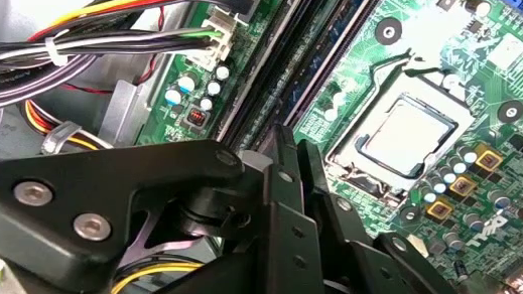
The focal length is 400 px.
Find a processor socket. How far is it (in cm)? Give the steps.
Position in the image: (412, 121)
Opposite edges: (354, 183), (440, 87)
Span in pixels = sqrt((440 - 354)^2 + (183 - 87)^2) = 129 px
Actual span ≈ 6.5 cm
Depth = focal length * actual span / span in pixels = 400 * 6.5 / 129 = 20.2 cm
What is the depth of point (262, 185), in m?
0.122
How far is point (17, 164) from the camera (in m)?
0.077
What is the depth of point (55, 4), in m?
0.199
